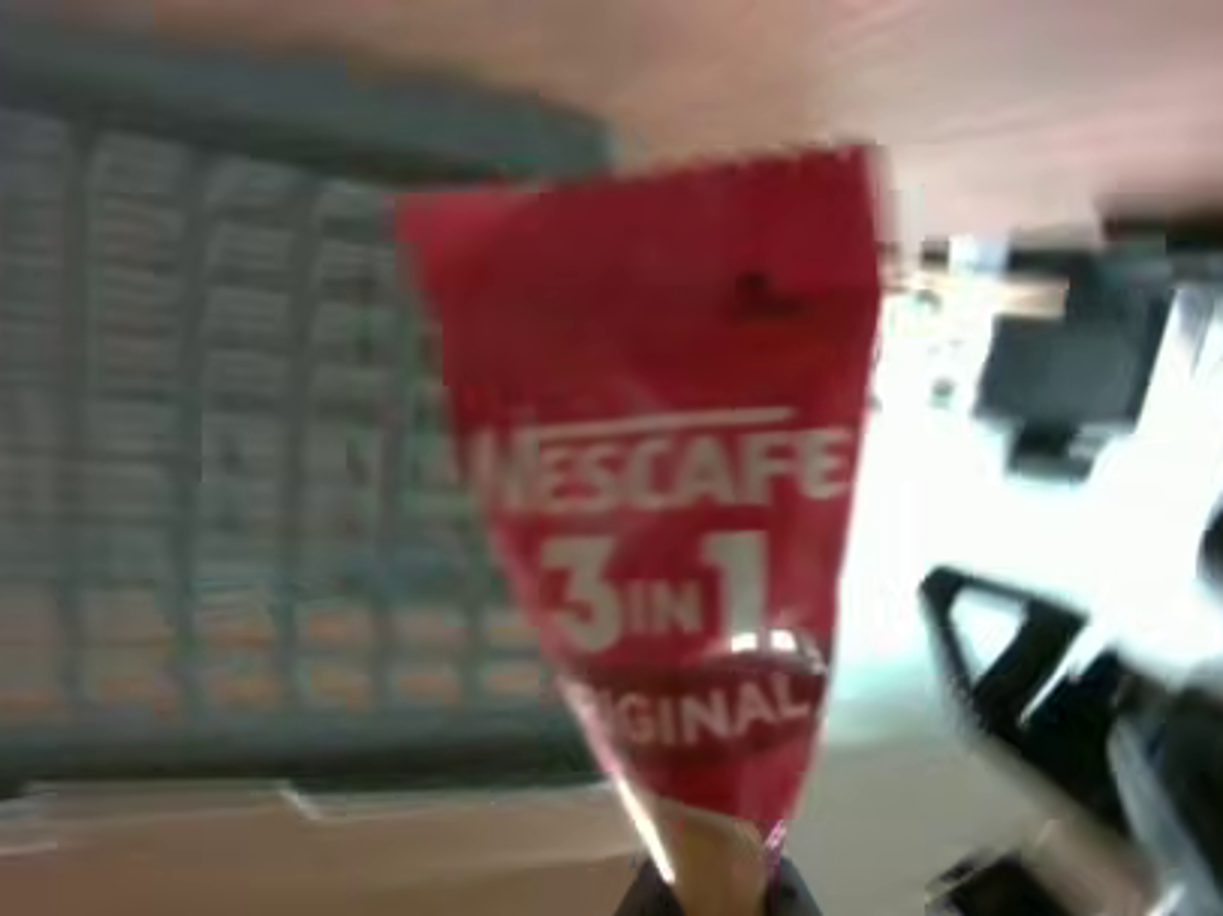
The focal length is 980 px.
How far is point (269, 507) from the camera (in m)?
0.364
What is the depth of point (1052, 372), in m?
2.416
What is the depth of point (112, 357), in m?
0.337
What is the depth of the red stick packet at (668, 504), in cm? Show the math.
Physical size ≈ 4.6 cm
Opposite edges: (633, 178), (702, 807)
Size in the image = √((702 - 633)² + (807 - 178)²) = 633 px
Distance = focal length × physical size / size in the image = 980 × 4.6 / 633 = 7.1 cm
